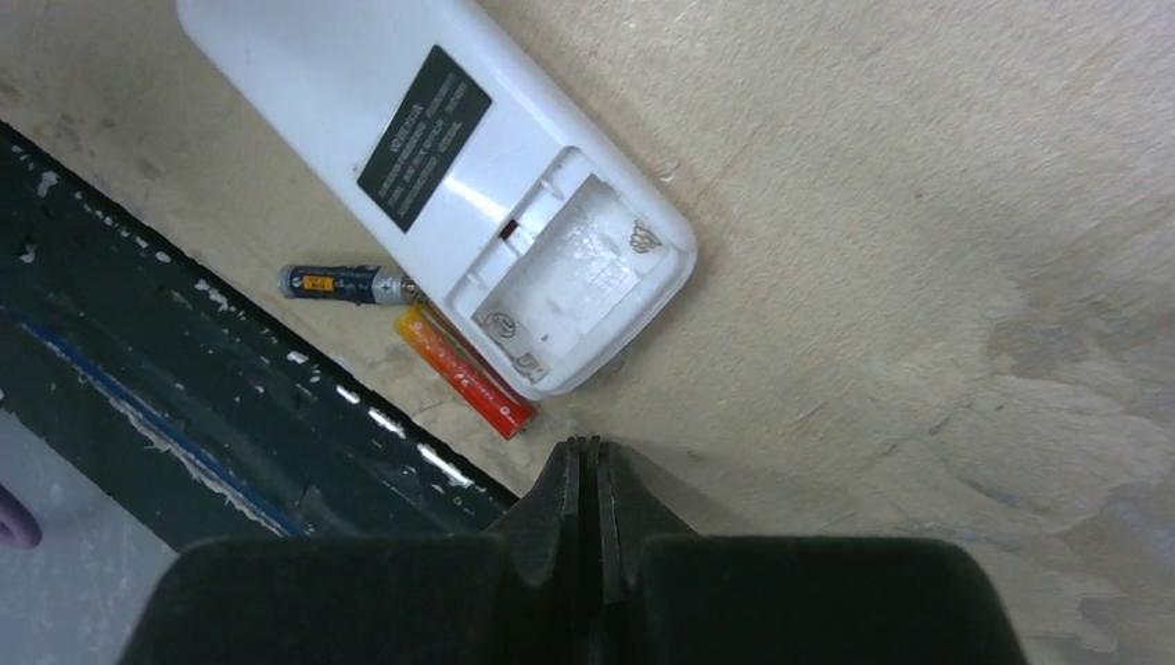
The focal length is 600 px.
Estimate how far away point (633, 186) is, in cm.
11.6
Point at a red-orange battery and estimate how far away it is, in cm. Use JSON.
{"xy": [507, 412], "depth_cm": 15.1}
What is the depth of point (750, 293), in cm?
12.9
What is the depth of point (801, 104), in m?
0.115
